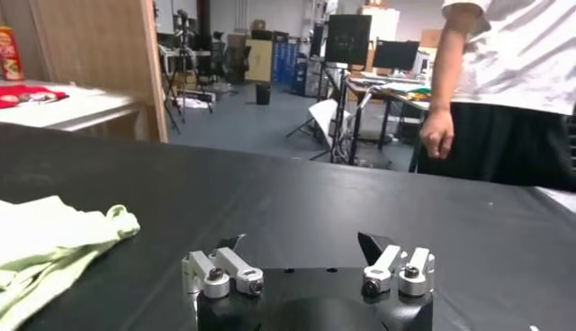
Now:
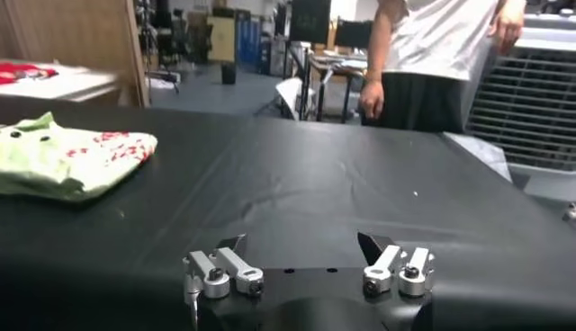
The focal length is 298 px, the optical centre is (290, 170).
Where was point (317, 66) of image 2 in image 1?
[354, 88]
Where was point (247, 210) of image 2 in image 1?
out of view
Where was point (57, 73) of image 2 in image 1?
[67, 96]
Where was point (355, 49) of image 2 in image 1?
[396, 71]
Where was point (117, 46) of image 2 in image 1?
[141, 67]
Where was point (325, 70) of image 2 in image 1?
[363, 93]
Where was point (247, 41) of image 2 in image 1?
[283, 62]
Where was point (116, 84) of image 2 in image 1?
[133, 107]
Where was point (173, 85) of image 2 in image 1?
[207, 105]
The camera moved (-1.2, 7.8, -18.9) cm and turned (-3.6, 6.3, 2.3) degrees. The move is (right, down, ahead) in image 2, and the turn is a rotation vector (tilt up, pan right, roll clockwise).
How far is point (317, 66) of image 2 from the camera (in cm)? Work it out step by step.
Same point in image 1: (354, 88)
Lens distortion: small
With the camera's turn undone = (354, 88) rotated by (3.6, -6.3, -2.3) degrees = (318, 67)
Shift in x = 318 - 317 = 1 px, too small to triangulate
Estimated depth ~ 237.5 cm
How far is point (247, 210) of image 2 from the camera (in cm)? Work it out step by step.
Same point in image 1: out of view, so can't triangulate
Estimated depth ~ 41.7 cm
